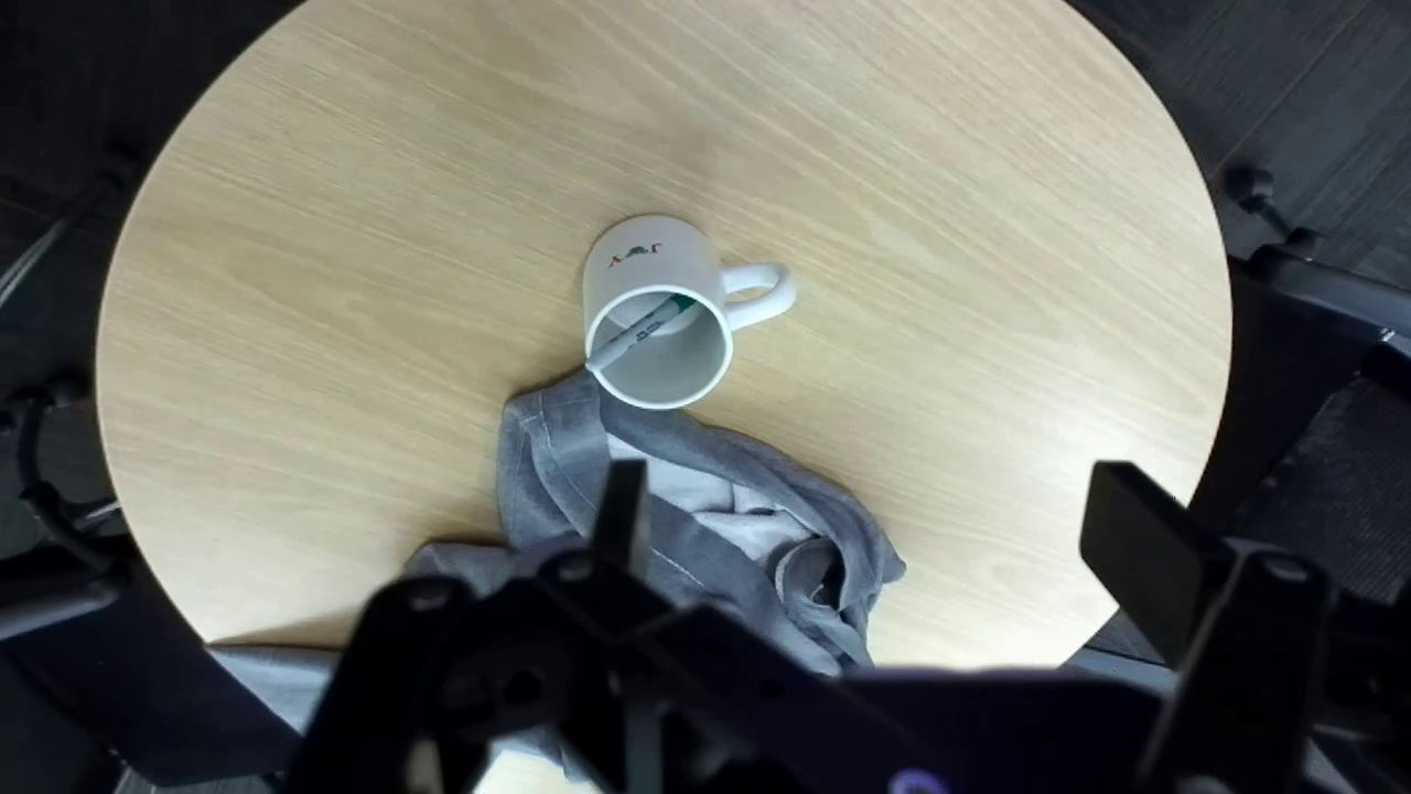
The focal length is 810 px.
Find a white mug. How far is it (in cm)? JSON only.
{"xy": [666, 271], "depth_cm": 48.6}
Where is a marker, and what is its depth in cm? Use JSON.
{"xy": [642, 333], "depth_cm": 51.1}
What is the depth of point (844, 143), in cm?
54.2
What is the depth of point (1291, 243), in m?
1.137
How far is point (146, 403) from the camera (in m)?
0.603
